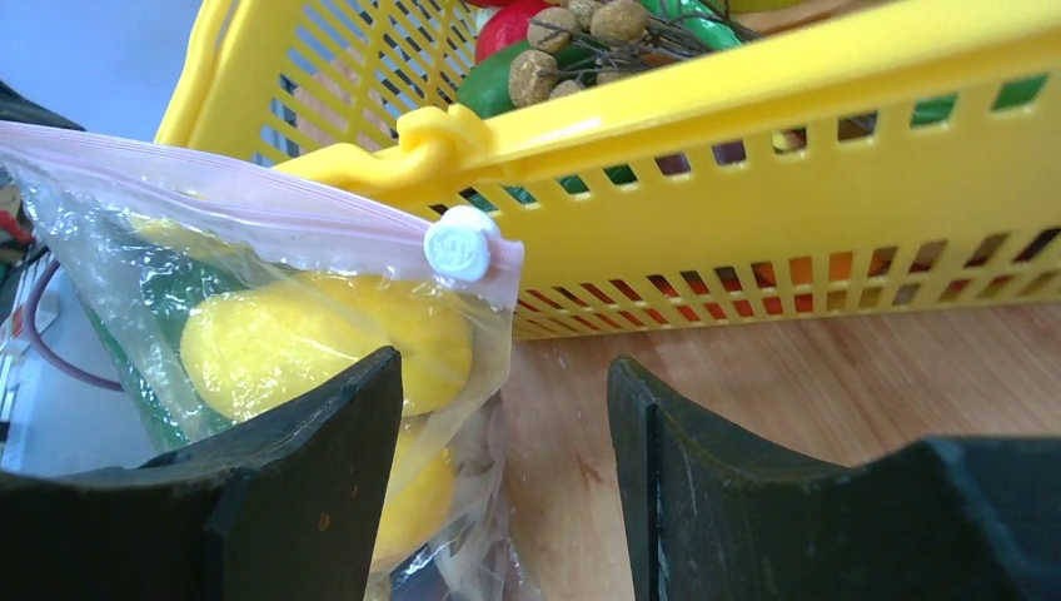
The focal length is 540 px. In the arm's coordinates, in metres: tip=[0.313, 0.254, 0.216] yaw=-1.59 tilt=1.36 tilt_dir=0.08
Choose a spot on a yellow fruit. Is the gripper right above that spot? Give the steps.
Yellow fruit: at (274, 337)
Where the gripper would land: (661, 468)
Error right in the image: about -0.080 m
Error up in the image: about 0.017 m
Image right, in the arm's axes = (cos(yaw), sin(yaw)) = (cos(-1.59), sin(-1.59)) = (-0.019, -1.000)
Image up, in the arm's axes = (-sin(yaw), cos(yaw)) = (1.000, -0.019)
Move = error right * image right + error up * image up = -0.080 * (-0.019, -1.000) + 0.017 * (1.000, -0.019) = (0.019, 0.080) m
New position = tip + move = (0.313, 0.254) + (0.019, 0.080) = (0.332, 0.334) m
Distance to move = sqrt(0.019^2 + 0.080^2) = 0.082 m
Lined up (within 0.02 m)? 0.082 >= 0.02, so no
